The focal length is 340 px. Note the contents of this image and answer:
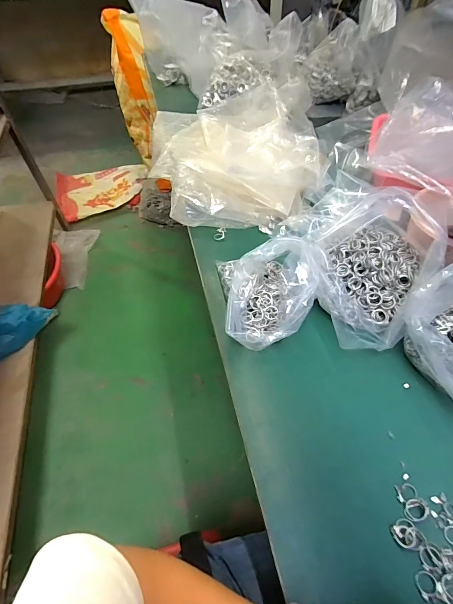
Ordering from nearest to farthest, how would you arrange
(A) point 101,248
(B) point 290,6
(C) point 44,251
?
(C) point 44,251, (A) point 101,248, (B) point 290,6

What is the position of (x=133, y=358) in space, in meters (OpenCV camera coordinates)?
(-0.358, 0.216, 1.293)

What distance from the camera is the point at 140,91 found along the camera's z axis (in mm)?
1326

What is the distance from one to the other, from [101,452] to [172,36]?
4.288ft

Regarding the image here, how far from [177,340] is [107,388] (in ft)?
1.00

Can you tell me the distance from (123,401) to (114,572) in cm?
103.4

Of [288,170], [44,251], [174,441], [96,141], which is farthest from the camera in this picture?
[96,141]

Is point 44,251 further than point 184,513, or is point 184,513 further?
point 44,251

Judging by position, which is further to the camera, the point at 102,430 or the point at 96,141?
the point at 96,141

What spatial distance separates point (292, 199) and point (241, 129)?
0.992 ft

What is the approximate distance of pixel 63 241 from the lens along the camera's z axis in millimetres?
1571

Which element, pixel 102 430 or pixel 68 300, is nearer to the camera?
pixel 102 430

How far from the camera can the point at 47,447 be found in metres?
1.09

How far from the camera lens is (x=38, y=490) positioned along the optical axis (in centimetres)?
101.0

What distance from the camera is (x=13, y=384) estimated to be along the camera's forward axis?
1.01m

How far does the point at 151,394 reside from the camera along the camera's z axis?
1188 millimetres

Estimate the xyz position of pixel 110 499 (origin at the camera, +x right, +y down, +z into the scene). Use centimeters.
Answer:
(-34.6, 59.2, 100.2)

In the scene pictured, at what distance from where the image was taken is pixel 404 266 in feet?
1.73

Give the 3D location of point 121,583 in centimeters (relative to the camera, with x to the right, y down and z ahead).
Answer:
(-6.3, 16.8, 20.1)

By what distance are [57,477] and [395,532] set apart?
40.07 inches

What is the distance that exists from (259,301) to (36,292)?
40.64 inches

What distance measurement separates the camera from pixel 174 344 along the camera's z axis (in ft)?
4.32

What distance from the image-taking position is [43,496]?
1000mm
